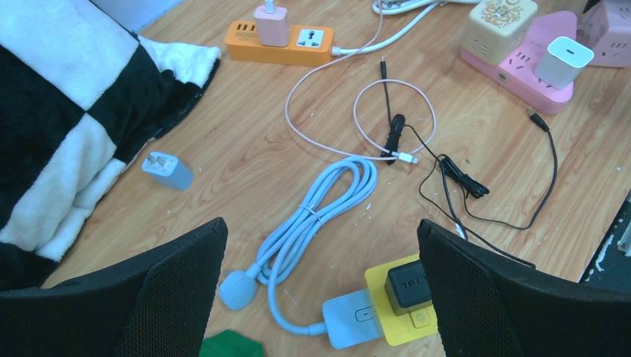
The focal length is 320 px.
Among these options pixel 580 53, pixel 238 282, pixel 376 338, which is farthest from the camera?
pixel 580 53

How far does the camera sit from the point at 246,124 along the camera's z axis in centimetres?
43.7

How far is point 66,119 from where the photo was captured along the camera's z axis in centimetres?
33.1

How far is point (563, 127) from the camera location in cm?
39.2

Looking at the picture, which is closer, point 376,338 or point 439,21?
point 376,338

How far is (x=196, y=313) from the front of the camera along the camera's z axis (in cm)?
11.4

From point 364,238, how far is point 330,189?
0.070 metres

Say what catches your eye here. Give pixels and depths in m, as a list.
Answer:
- yellow strip [391,326]: 0.238 m

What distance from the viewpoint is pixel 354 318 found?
29.6 centimetres

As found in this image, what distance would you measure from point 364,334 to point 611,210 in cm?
30.1

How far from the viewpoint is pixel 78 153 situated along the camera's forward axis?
34.7 cm

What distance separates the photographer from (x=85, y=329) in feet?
0.203

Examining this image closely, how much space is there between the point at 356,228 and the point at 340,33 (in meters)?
0.313

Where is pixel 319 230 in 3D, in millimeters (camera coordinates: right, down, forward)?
(-2, 56, 364)

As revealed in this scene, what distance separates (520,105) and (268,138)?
0.330 metres

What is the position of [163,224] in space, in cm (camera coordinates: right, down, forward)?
(-19.0, 5.2, 38.4)

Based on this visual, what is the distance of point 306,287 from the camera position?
1.112 feet

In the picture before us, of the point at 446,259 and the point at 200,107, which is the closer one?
the point at 446,259
